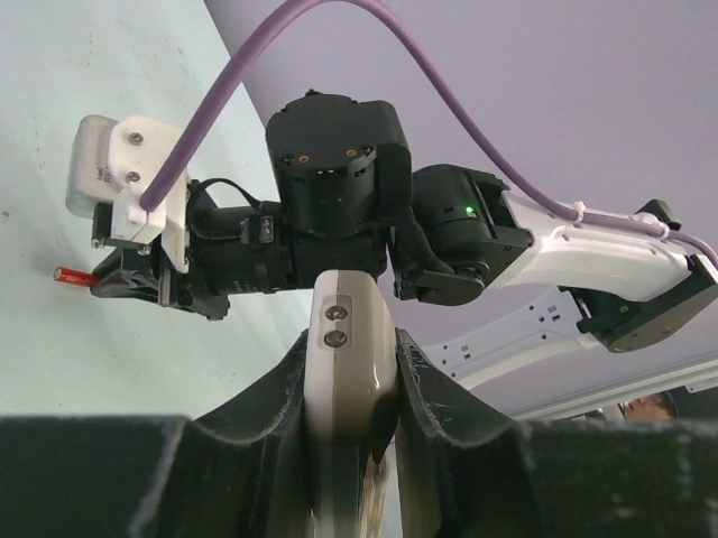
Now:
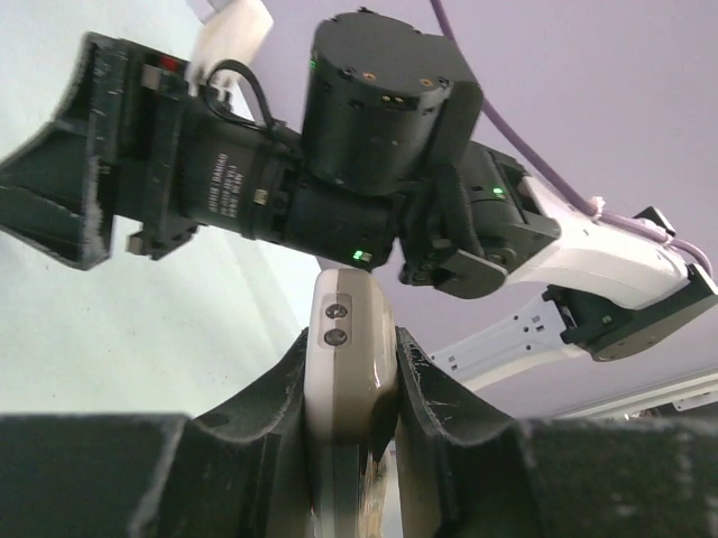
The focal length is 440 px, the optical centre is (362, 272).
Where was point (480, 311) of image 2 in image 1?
[489, 296]
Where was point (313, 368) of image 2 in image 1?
on the gripper
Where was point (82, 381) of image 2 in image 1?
[89, 387]
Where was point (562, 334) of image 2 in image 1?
[578, 323]
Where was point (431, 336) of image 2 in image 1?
[440, 322]
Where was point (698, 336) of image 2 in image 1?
[712, 319]
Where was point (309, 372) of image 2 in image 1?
on the gripper
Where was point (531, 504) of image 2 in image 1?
on the gripper
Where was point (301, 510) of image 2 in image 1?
on the gripper
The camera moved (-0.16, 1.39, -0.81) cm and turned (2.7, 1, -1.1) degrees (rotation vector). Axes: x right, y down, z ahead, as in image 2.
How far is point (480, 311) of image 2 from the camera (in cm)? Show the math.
Same point in image 1: (489, 296)
Lens distortion: small
With the camera's turn undone = (489, 296) rotated by (-2.7, -1, 1.1) degrees = (481, 319)
Shift in y = 319 - 311 = 8 px, too small to triangulate
Depth by eye: about 83.1 cm
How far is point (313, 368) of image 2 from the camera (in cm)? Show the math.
Same point in image 1: it moves with the camera, so can't triangulate
Depth by eye: about 9.3 cm
